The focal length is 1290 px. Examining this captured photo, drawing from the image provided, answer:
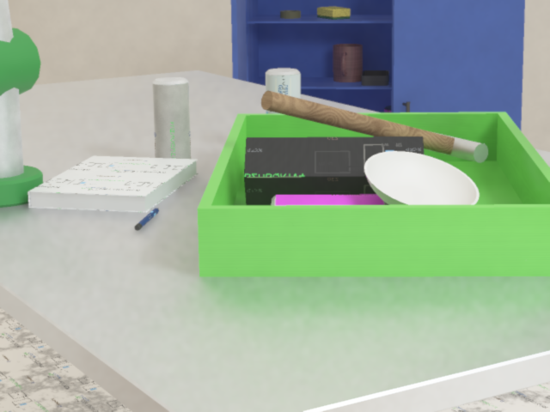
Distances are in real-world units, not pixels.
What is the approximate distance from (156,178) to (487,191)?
446mm

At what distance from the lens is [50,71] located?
17.555 feet

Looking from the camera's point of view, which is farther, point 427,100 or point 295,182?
point 427,100

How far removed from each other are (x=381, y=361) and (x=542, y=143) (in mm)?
4148

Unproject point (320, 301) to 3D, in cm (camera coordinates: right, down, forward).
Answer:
(4.5, 9.5, 128.5)

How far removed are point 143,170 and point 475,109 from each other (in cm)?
184.6

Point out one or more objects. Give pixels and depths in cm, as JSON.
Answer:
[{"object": "bowl", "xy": [418, 180], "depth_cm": 152.5}, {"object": "hammer", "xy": [371, 125], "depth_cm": 169.6}]

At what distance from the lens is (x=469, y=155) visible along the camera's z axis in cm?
175.8

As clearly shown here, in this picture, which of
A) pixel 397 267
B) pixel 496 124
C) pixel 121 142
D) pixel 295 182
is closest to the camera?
pixel 397 267

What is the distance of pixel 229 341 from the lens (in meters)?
1.175

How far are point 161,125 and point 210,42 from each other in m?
3.390

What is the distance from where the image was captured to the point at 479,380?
1100 millimetres

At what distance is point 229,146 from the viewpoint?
1690 mm

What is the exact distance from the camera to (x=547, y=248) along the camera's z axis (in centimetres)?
135.0

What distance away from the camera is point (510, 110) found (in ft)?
11.548

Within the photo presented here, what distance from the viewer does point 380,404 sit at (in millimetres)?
1049

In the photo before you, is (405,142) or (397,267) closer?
(397,267)

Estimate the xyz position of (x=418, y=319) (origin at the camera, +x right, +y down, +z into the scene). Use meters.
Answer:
(0.136, 0.108, 1.226)
